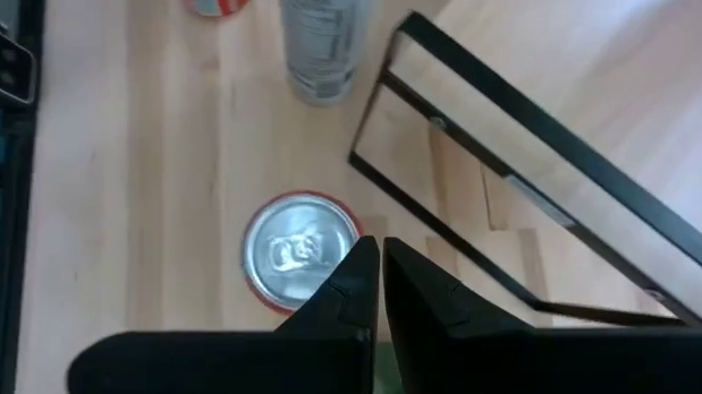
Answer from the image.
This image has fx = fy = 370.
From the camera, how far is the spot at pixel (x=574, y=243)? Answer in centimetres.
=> 31.9 centimetres.
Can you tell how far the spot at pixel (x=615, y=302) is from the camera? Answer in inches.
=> 12.3 inches.
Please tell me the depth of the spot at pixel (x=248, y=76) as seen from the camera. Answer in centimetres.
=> 31.6 centimetres.
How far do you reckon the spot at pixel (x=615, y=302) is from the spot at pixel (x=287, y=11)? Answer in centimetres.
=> 34.5 centimetres.
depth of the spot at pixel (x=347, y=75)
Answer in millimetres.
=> 275 millimetres.
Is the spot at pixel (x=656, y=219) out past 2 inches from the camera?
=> Yes.
